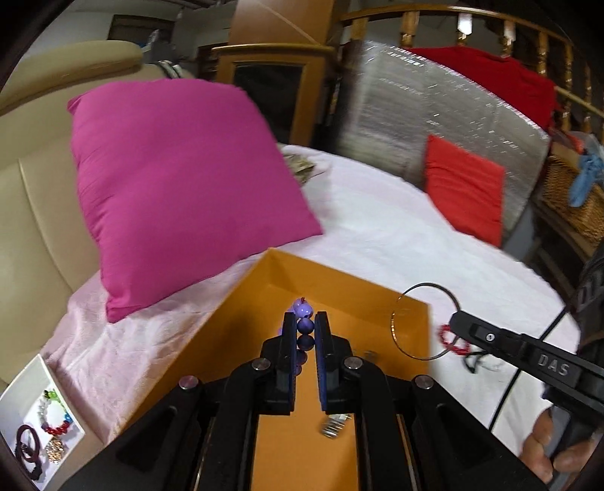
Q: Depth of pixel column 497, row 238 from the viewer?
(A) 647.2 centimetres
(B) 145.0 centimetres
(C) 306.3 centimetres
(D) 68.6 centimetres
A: (D) 68.6 centimetres
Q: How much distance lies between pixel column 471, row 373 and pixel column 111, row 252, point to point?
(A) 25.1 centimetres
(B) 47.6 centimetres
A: (B) 47.6 centimetres
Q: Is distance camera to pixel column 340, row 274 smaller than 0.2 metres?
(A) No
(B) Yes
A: (A) No
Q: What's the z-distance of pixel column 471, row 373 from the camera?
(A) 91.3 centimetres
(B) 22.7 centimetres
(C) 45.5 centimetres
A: (B) 22.7 centimetres
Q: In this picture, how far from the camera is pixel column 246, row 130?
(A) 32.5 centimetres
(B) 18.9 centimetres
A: (A) 32.5 centimetres
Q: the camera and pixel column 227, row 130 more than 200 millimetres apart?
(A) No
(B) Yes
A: (B) Yes
